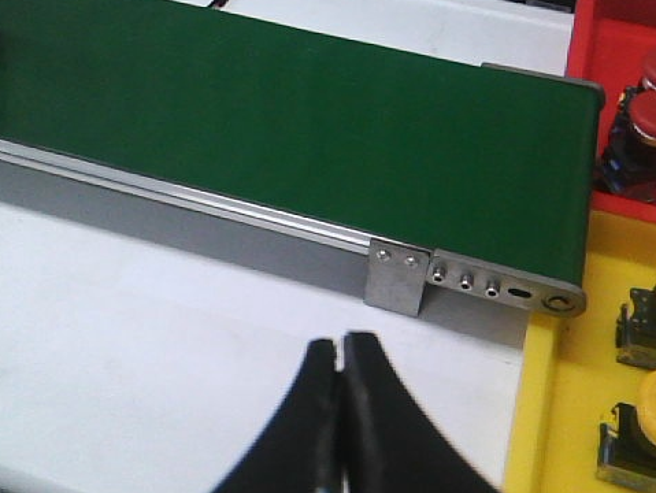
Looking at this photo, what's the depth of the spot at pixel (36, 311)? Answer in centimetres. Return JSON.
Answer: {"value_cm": 41.2}
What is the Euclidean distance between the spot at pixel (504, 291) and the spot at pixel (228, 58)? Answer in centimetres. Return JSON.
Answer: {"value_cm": 22.9}
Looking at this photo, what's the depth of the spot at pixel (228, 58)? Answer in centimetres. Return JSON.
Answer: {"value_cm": 43.4}
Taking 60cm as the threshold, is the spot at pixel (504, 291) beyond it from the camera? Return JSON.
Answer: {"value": false}
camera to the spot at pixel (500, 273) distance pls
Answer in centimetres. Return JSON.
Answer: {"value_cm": 34.3}
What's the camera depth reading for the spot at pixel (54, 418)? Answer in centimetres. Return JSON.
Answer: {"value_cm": 37.5}
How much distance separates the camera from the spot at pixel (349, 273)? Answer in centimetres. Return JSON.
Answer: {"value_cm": 42.5}
